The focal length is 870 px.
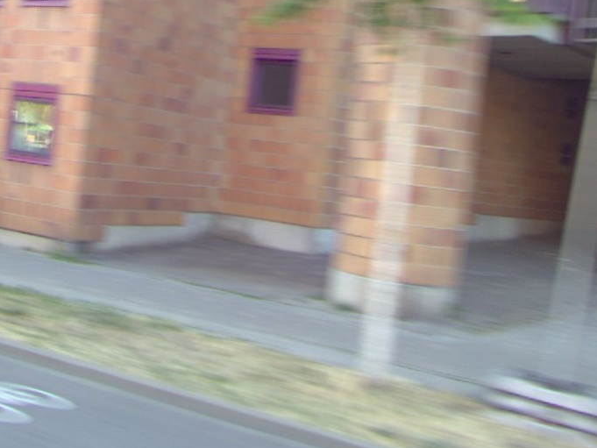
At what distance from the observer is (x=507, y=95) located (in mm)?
17508

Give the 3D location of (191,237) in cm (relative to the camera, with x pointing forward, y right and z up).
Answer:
(1339, -166, -20)

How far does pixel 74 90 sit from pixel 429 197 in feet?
15.2

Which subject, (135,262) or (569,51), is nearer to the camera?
(135,262)

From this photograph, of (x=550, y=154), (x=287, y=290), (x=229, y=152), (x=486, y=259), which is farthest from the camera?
(x=550, y=154)

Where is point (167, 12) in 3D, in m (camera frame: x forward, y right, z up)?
(11.94, -1.86, 2.87)

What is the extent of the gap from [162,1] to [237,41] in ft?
7.12

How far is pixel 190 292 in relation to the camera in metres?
9.61

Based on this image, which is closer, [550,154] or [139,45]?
[139,45]

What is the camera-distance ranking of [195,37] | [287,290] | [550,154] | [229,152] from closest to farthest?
[287,290] → [195,37] → [229,152] → [550,154]

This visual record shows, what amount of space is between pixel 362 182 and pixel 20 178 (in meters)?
4.66

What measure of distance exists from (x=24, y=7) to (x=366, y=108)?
4931 mm

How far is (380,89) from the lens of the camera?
366 inches

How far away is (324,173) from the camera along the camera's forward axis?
13297mm

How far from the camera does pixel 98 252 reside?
37.1ft

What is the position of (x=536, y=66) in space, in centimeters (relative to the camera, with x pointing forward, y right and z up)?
(1613, 418, 273)

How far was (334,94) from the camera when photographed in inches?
520

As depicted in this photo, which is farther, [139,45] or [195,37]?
[195,37]

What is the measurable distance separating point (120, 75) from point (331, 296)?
160 inches

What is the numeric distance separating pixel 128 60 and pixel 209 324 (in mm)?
4730

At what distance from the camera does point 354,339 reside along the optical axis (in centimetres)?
814

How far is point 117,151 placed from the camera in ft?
37.2

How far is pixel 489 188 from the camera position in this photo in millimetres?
17393
